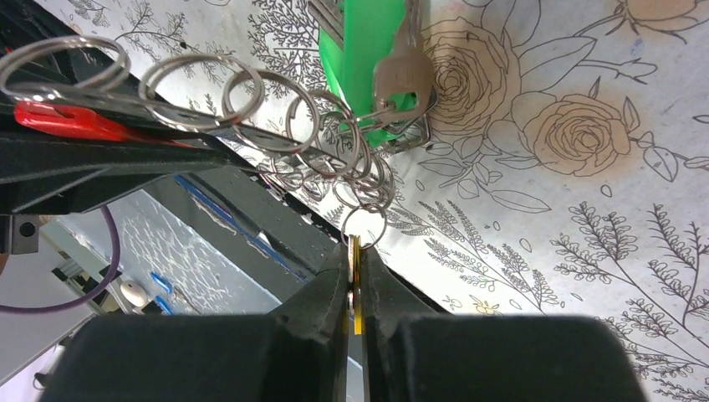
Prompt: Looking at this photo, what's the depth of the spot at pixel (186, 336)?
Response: 0.032 meters

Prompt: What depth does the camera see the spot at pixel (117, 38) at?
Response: 0.212 meters

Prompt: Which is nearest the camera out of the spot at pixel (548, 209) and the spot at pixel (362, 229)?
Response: The spot at pixel (548, 209)

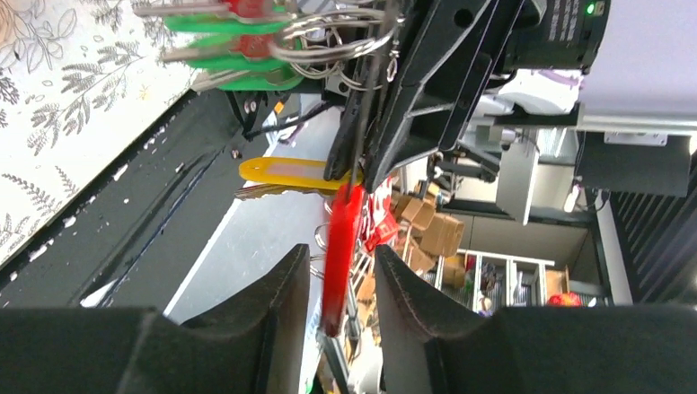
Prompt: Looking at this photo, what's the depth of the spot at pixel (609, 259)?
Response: 4.312 meters

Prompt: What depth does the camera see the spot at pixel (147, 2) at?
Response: 0.286 meters

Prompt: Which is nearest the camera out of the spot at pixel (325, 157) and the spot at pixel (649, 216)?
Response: The spot at pixel (325, 157)

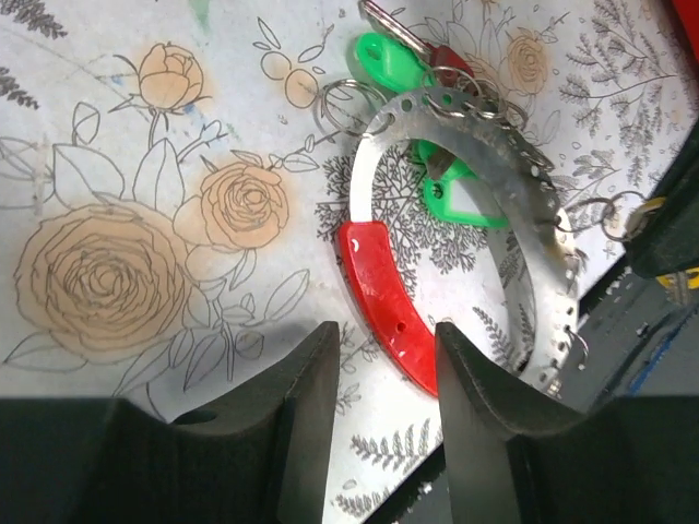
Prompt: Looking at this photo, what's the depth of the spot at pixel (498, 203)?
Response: 0.180 meters

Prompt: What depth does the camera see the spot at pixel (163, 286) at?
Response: 0.134 meters

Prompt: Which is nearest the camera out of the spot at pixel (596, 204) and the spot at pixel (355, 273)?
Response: The spot at pixel (355, 273)

